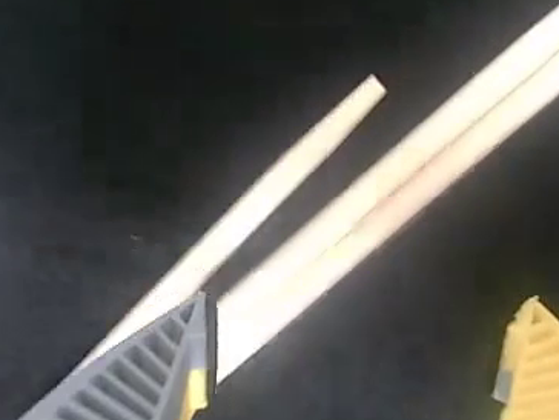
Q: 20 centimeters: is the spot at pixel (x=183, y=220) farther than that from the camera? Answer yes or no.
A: No.
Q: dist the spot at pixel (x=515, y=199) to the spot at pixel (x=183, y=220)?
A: 6.4 centimeters.
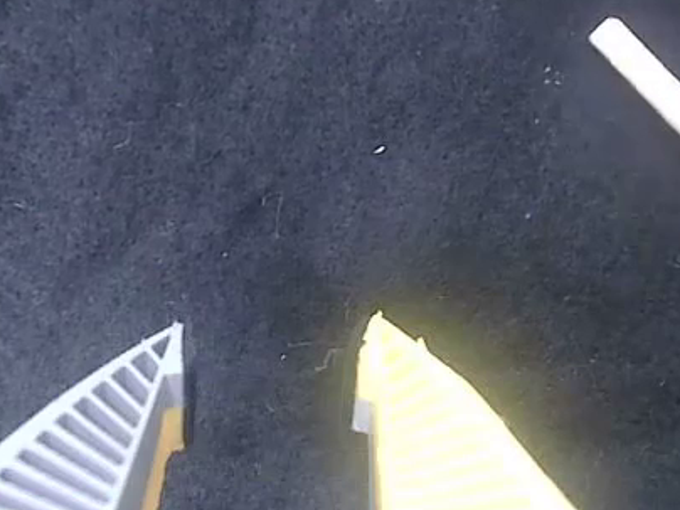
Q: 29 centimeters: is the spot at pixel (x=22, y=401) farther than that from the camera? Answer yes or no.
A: No.
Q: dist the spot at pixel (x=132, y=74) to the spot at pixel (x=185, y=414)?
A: 6.6 centimeters.
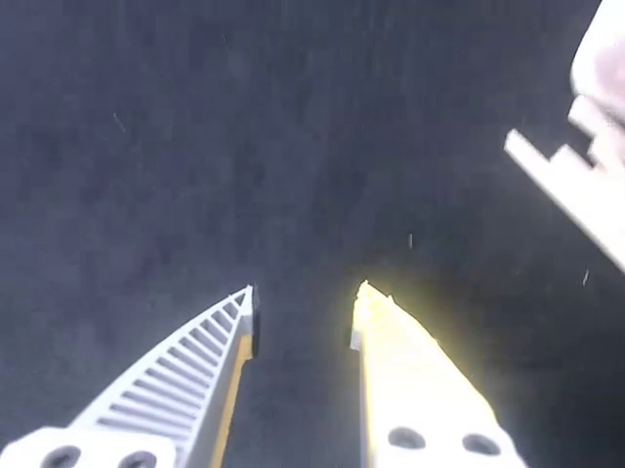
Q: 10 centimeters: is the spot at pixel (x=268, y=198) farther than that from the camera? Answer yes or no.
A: Yes.
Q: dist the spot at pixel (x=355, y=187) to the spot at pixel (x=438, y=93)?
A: 5.8 centimeters.
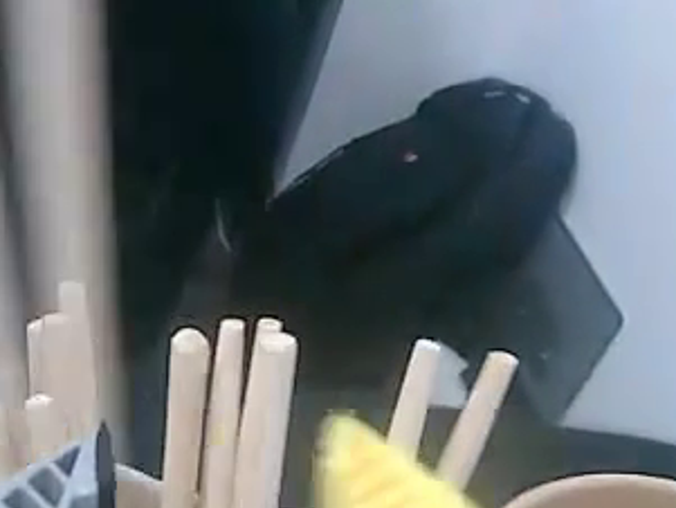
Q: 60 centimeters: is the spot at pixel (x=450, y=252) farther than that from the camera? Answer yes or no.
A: Yes.
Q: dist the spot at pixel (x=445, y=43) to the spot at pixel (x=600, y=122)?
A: 33.0 centimeters.
